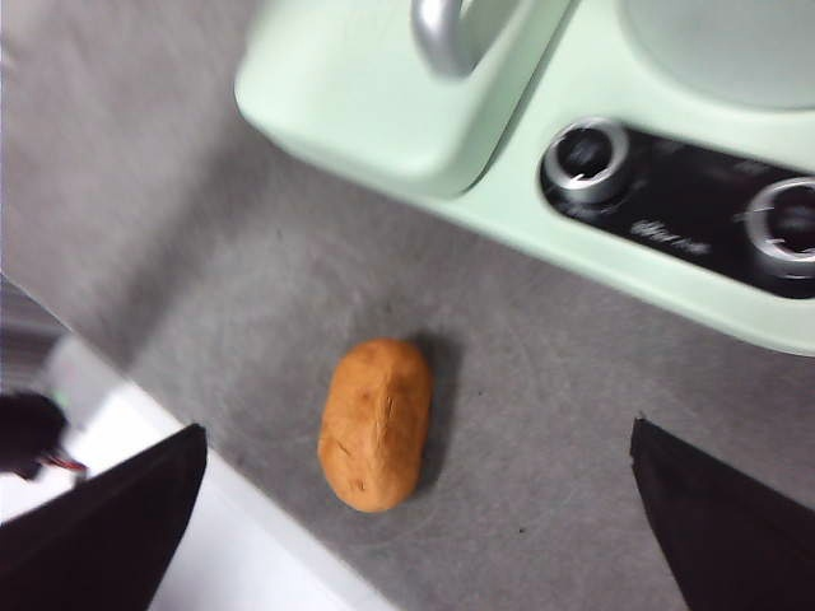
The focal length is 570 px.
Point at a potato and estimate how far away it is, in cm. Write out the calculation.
Position in the image: (377, 406)
Opposite edges: (359, 509), (391, 339)
Span in pixels = sqrt((391 - 359)**2 + (509 - 339)**2) = 173 px
True span ~ 9.1 cm
Depth = focal length * true span / span in pixels = 570 * 9.1 / 173 = 30.0 cm
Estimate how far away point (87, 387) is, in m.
0.474
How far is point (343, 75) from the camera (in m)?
0.300
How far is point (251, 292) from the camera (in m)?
0.414
